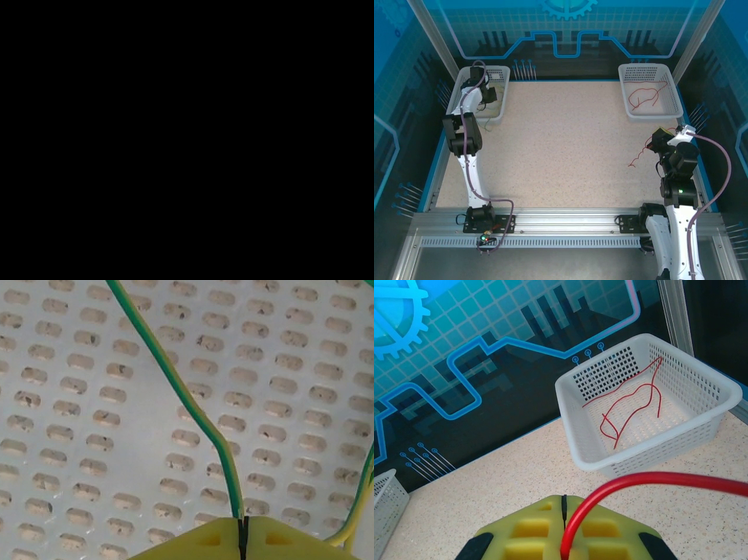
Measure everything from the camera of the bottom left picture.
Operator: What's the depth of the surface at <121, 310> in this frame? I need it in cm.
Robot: Roughly 16.3cm from the viewpoint.
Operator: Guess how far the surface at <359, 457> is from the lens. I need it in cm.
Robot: I'd say 15.1cm.
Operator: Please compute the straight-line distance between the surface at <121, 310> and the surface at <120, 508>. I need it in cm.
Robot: About 7.7cm, straight-line.
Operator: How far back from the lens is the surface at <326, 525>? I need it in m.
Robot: Its depth is about 0.152m.
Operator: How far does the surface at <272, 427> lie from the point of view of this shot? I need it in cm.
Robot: Estimated at 15.5cm.
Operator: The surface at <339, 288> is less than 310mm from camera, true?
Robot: yes
